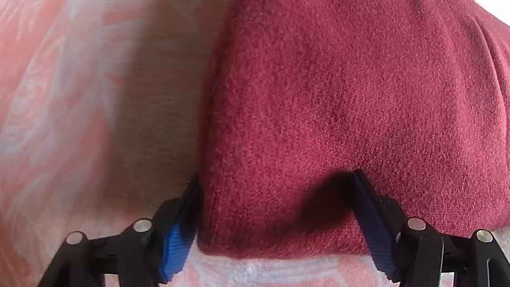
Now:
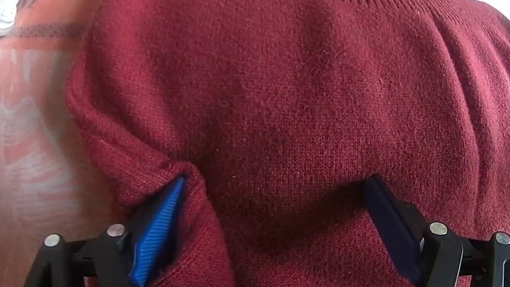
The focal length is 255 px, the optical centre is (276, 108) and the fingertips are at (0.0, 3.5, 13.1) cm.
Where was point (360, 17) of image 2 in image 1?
[436, 1]
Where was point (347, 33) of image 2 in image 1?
[431, 6]
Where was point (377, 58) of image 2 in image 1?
[447, 27]
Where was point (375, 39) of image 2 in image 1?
[445, 17]
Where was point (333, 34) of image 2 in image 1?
[424, 3]
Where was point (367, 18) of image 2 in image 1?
[440, 4]
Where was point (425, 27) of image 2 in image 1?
[473, 24]
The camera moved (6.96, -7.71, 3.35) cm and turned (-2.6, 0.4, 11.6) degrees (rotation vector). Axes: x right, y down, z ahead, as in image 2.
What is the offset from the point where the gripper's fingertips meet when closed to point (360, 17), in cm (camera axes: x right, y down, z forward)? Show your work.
Match in image 1: (436, 1)
Lens distortion: too large to triangulate
Depth ≈ 15.1 cm
Right of the camera ≈ 5.4 cm
Down from the camera ≈ -5.9 cm
Offset = (right, down, depth) − fingertips = (5.4, -5.9, 15.1) − (0.0, 3.5, 13.1) = (5.4, -9.4, 2.0) cm
Would closing now pinch that exact spot? no
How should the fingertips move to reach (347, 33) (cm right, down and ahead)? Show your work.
Match in image 1: (431, 6)
Lens distortion: too large to triangulate
Depth ≈ 14.0 cm
Right of the camera ≈ 4.1 cm
Down from the camera ≈ -4.4 cm
Offset = (right, down, depth) − fingertips = (4.1, -4.4, 14.0) − (0.0, 3.5, 13.1) = (4.1, -7.9, 0.9) cm
Would closing now pinch that exact spot? no
